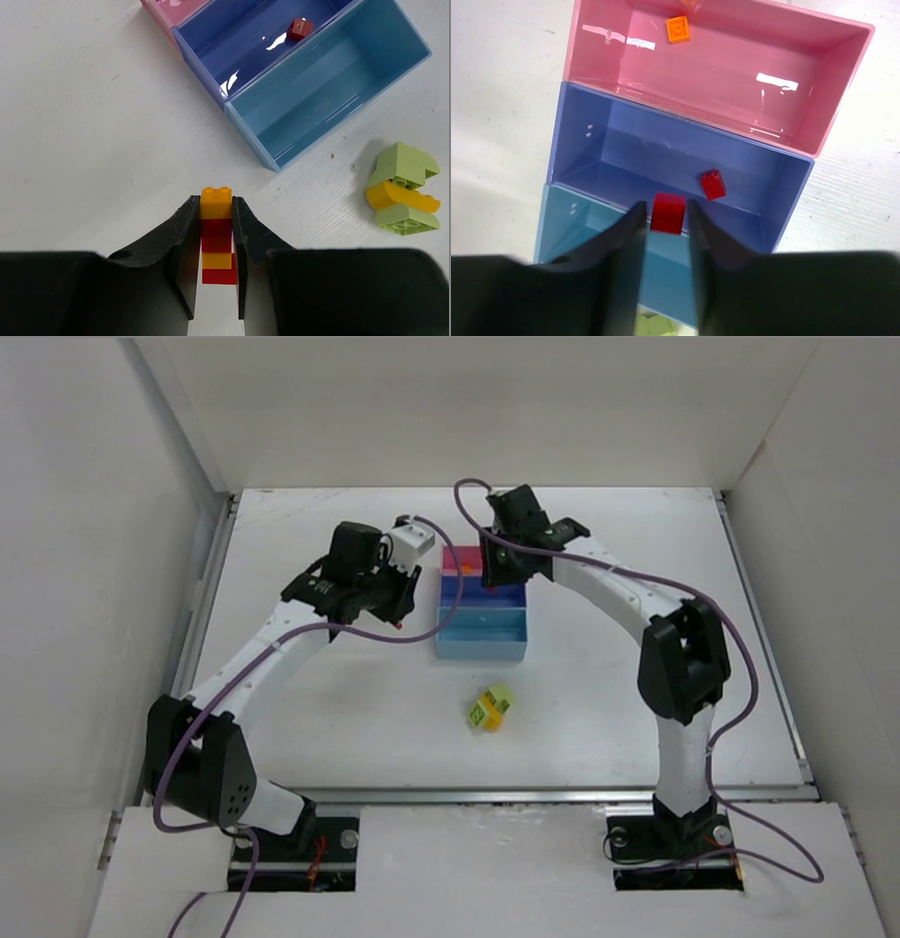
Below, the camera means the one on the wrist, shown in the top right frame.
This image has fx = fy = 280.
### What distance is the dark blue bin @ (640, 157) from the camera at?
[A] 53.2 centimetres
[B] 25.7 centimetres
B

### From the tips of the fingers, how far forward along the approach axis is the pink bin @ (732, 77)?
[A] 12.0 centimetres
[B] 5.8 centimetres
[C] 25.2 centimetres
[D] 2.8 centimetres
A

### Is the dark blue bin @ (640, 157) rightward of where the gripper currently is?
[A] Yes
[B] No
B

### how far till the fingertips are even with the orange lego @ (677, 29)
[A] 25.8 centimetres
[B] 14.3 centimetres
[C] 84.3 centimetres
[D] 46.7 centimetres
B

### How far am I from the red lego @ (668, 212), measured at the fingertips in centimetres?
0.4 centimetres

